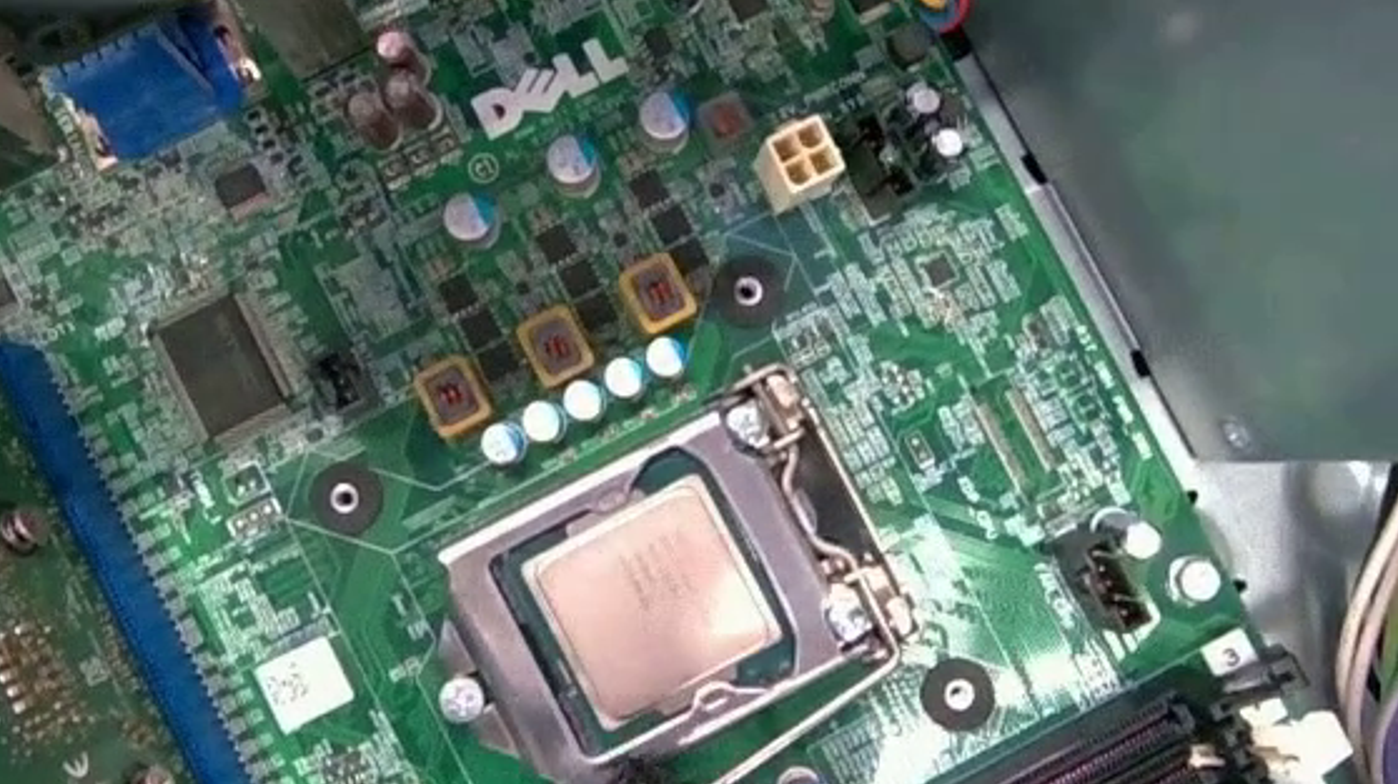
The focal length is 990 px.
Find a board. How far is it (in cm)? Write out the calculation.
Pixel: (945, 351)
Endpoints: (168, 611), (1008, 163)
Size in pixels = sqrt((1008 - 168)**2 + (611 - 163)**2) = 952 px
Physical size ~ 16.1 cm
Depth = focal length * physical size / size in pixels = 990 * 16.1 / 952 = 16.7 cm
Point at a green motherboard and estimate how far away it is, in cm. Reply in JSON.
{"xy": [289, 364], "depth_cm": 16.6}
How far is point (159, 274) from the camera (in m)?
0.167
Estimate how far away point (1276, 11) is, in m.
0.116
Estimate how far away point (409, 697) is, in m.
0.164
